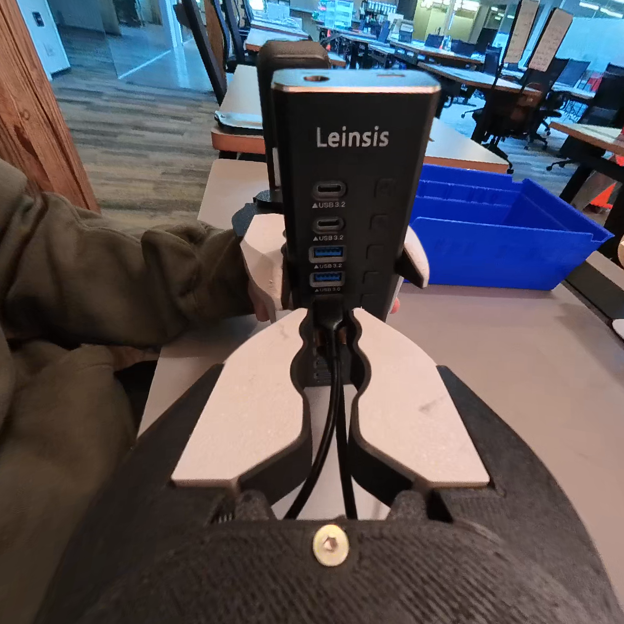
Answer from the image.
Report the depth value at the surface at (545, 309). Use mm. ~424 millimetres
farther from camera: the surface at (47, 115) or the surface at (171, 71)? the surface at (171, 71)
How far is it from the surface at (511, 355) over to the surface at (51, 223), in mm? ~484 millimetres
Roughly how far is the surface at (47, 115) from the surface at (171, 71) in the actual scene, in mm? ~5307 millimetres
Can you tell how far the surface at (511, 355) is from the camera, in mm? ~349 millimetres
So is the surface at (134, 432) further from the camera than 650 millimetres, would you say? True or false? false
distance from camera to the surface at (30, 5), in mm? ~3690 millimetres
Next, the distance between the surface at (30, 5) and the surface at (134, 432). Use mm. ~5520 millimetres
